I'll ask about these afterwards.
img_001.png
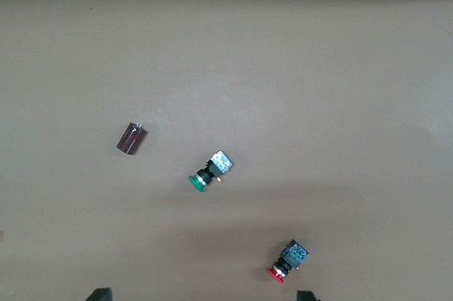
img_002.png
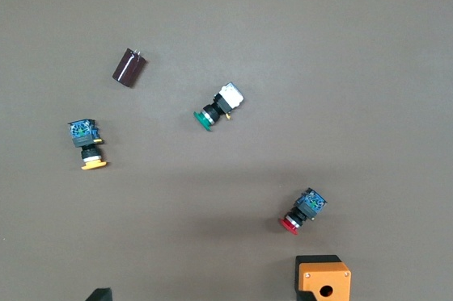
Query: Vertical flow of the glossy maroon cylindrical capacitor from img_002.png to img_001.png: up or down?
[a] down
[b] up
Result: a
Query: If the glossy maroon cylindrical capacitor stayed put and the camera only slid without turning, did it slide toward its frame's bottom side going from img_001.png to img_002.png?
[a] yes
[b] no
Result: a
